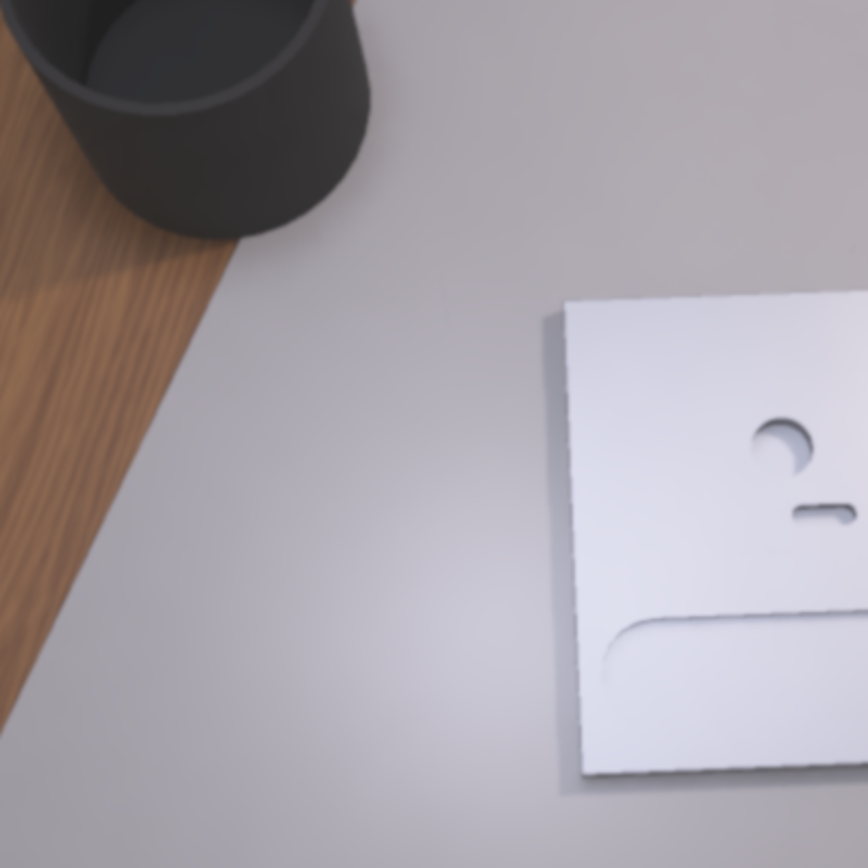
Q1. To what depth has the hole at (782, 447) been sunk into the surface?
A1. approximately 0.3 inches

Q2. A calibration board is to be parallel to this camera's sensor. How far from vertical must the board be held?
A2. approximately 75°

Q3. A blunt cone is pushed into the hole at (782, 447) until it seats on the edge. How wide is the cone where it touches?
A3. approximately 0.7 inches

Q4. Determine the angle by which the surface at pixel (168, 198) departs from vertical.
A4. approximately 0°

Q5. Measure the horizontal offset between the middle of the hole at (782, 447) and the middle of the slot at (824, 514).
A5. approximately 0.9 inches

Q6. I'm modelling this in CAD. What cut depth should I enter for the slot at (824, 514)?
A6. approximately 0.3 inches

